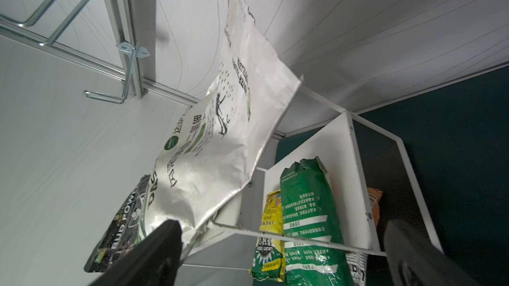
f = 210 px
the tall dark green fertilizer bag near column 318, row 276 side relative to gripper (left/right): right
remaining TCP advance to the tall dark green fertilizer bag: 9.7cm
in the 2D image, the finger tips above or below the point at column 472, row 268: above
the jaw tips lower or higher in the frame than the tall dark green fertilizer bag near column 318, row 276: higher
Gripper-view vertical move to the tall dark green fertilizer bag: down
